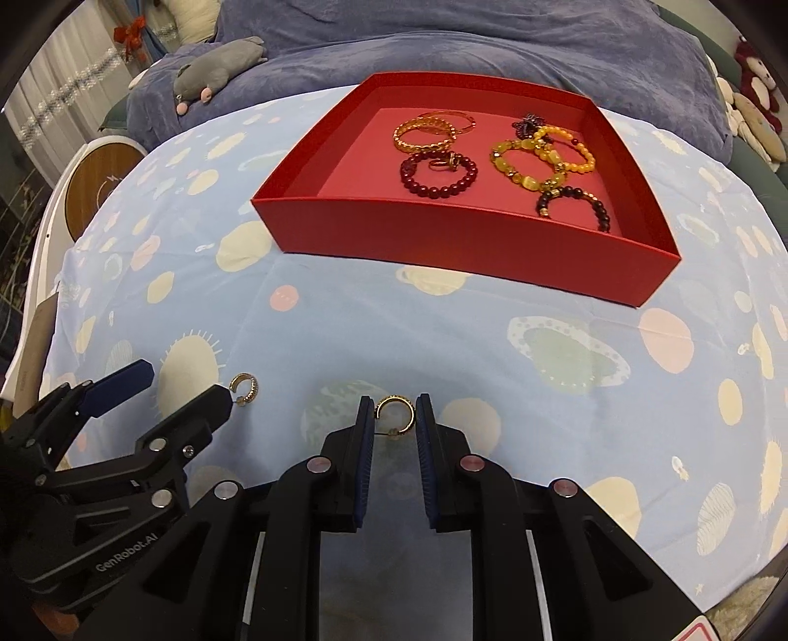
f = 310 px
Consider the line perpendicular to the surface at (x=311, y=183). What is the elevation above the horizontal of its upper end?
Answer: approximately 3°
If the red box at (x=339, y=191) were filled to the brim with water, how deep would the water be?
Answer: approximately 49 mm
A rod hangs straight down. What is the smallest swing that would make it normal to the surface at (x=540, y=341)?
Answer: approximately 0°
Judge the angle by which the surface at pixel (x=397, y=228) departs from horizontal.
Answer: approximately 89°
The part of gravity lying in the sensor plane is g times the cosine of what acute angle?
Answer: approximately 61°
